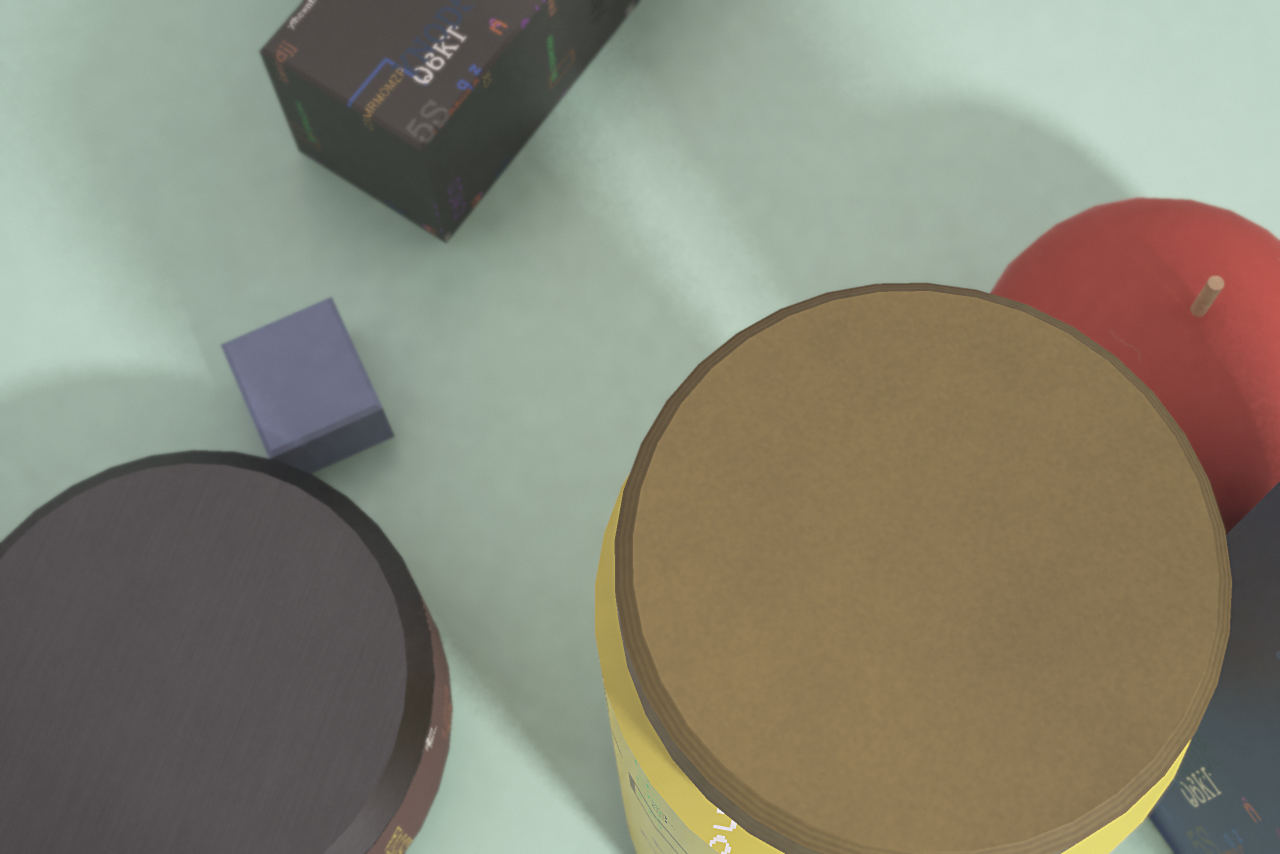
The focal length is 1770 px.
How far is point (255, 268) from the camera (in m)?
0.359
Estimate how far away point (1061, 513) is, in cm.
18.8
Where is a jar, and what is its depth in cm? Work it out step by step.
Pixel: (908, 588)
Endpoints: (598, 567), (1229, 567)
Size in pixels = 1229 − 598 = 631 px
Actual size ≈ 7.0 cm
Distance = focal length × actual size ÷ size in pixels = 1770 × 7.0 ÷ 631 = 19.6 cm
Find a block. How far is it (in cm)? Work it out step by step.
Pixel: (307, 389)
Endpoints: (277, 320), (338, 461)
Size in pixels = √((338 − 277)² + (461 − 320)²) = 154 px
Actual size ≈ 2.9 cm
Distance = focal length × actual size ÷ size in pixels = 1770 × 2.9 ÷ 154 = 33.3 cm
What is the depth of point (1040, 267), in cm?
30.2
